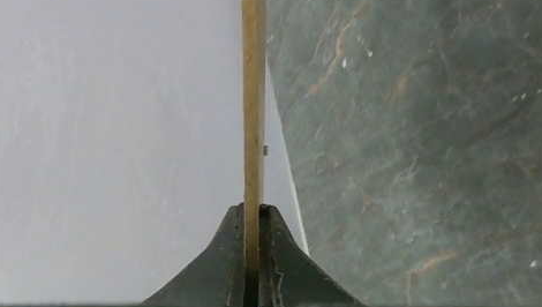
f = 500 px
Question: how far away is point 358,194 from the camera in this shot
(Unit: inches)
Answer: 23.2 inches

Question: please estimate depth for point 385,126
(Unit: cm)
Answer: 52.6 centimeters

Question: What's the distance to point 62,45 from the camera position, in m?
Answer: 0.703 meters

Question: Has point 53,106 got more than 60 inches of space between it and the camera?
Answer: no

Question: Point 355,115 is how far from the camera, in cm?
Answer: 57.0 centimeters

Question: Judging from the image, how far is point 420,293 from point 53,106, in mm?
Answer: 532 millimeters

